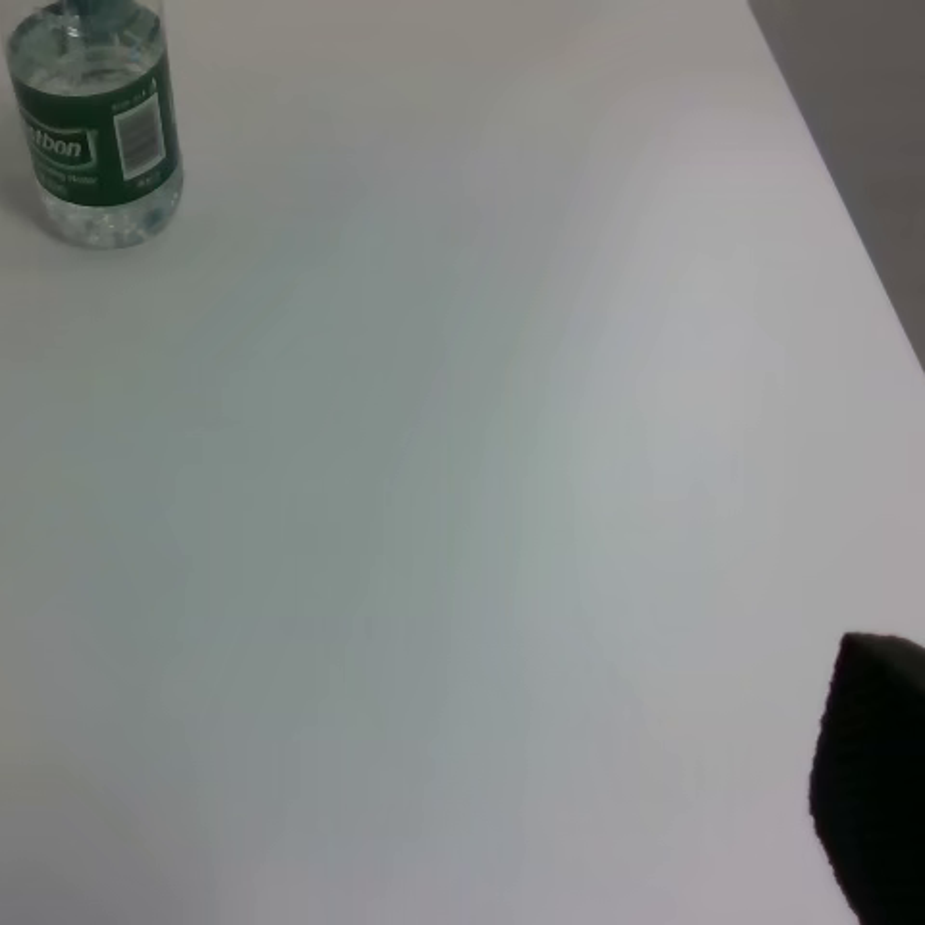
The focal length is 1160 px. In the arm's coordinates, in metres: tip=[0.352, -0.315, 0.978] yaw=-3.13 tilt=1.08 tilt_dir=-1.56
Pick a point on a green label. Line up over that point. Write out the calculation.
Green label: at (93, 143)
Spot straight below the gripper: below the picture
Error right in the picture ≈ -0.083 m
Error up in the picture ≈ 0.329 m
Picture right, in the arm's axes = (cos(yaw), sin(yaw)) = (cos(-3.13), sin(-3.13)) = (-1.000, -0.012)
Picture up, in the arm's axes = (-sin(yaw), cos(yaw)) = (0.012, -1.000)
Move = error right × picture right + error up × picture up = -0.083 × (-1.000, -0.012) + 0.329 × (0.012, -1.000) = (0.087, -0.328) m
Goal = tip + move = (0.352, -0.315) + (0.087, -0.328) = (0.439, -0.643) m
Length of the move = √(0.087² + (-0.328)²) = 0.339 m
Lined up already (within 0.02 m)? 0.339 ≥ 0.02, so no
